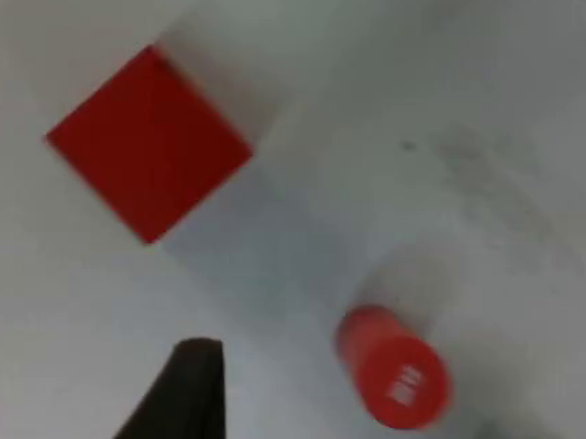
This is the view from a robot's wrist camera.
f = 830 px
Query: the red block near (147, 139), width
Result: around 0.043 meters
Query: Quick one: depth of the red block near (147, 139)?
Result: around 0.254 meters
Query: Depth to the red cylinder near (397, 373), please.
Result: around 0.248 meters
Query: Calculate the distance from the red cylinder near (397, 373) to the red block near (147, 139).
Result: around 0.103 meters
